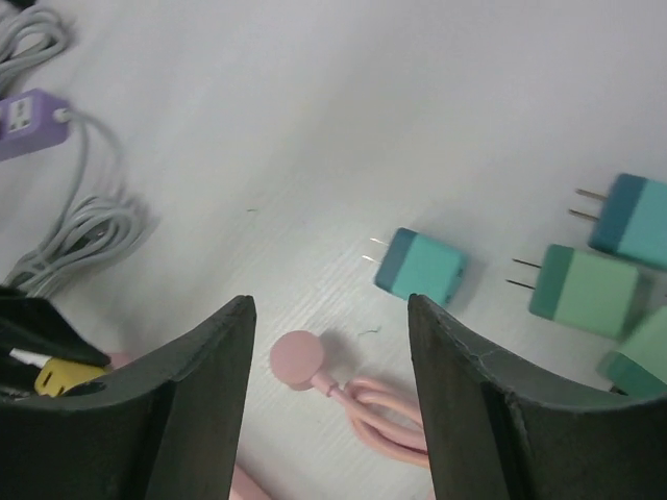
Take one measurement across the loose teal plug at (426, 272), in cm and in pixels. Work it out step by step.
Actual span ≈ 4.8 cm
Edges: (385, 254), (458, 286)
Span in the image = √((458 - 385)² + (286 - 254)²) = 80 px
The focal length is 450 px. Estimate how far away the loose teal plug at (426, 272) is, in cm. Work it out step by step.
Depth = focal length · actual span / span in the image = 450 · 4.8 / 80 = 27.0 cm
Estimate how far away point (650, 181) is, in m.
0.233
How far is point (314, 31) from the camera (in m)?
0.364
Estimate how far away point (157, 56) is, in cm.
43.2
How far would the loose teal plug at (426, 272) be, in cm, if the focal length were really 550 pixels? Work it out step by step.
Depth = focal length · actual span / span in the image = 550 · 4.8 / 80 = 33.0 cm
